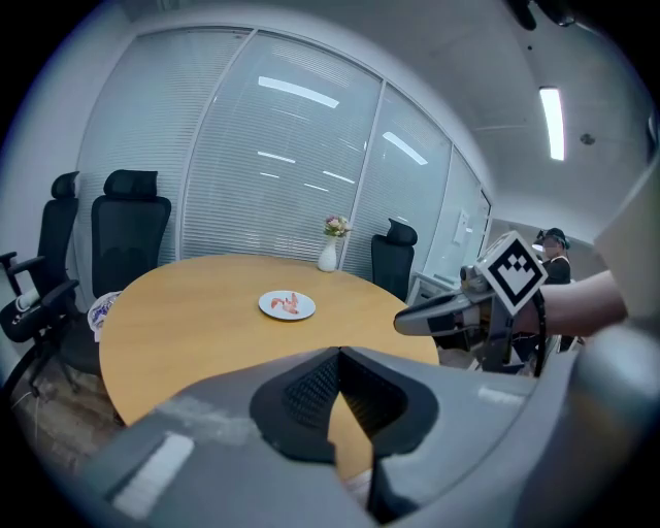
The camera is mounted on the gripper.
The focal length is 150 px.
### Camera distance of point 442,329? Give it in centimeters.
15.5 centimeters.

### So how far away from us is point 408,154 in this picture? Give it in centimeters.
108.4 centimeters.

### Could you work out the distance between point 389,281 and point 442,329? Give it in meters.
0.987 meters.

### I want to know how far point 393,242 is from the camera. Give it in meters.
1.093 meters.

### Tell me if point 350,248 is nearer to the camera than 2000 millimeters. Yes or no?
Yes.

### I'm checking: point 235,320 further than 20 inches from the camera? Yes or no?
No.

